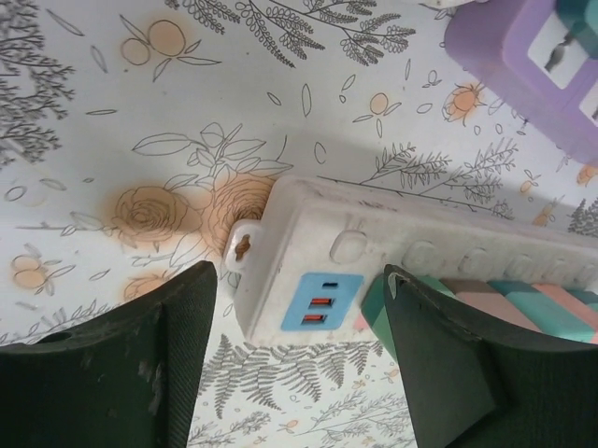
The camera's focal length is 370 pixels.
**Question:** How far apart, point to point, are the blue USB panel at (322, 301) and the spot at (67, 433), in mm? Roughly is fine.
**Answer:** 120

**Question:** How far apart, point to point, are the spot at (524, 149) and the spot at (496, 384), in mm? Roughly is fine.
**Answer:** 194

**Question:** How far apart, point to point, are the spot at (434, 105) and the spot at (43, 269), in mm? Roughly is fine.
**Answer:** 185

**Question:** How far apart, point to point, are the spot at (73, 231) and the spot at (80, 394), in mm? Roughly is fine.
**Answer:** 99

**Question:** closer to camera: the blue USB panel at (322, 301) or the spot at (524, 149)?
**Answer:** blue USB panel at (322, 301)

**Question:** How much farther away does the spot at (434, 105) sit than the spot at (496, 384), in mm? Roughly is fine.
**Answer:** 111

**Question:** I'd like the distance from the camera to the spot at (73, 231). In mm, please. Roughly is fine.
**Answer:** 141

